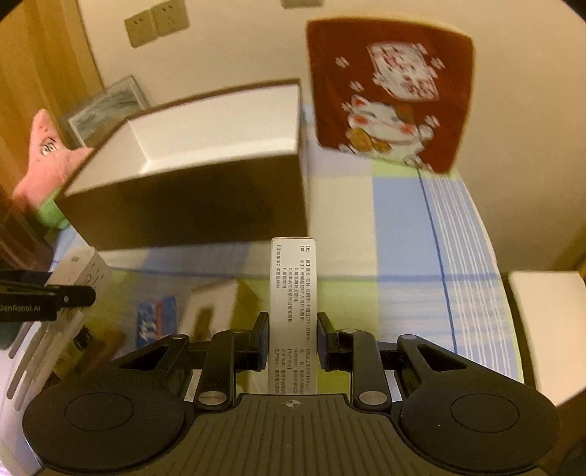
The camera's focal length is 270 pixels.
Range to the red cat cushion at column 388, row 95, in centimetres? Digits only.
31.4
Range to the blue packet at column 156, row 322, in centimetres? Digits only.
23.7
Which would the camera see as farther away: the checked tablecloth at column 403, row 227 or the long white medicine carton at column 292, row 293?
checked tablecloth
What's the 3D distance the checked tablecloth at column 403, row 227 to the blue packet at column 156, row 322, in centimetres? Digits only.
29.4
